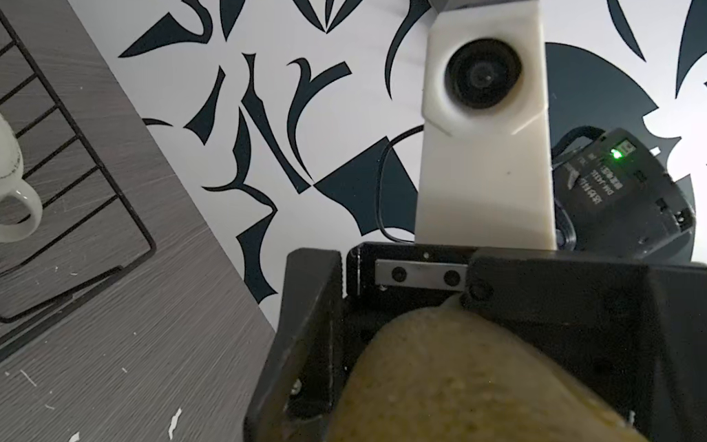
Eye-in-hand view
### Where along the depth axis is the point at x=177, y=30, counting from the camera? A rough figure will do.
about 70 cm

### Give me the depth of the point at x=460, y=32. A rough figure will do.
about 14 cm

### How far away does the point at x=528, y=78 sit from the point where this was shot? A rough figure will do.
about 14 cm

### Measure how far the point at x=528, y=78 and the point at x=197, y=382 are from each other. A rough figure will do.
about 48 cm

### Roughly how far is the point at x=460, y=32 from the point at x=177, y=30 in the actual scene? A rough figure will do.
about 68 cm

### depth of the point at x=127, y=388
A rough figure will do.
about 41 cm

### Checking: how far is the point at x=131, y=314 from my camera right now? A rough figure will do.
about 47 cm

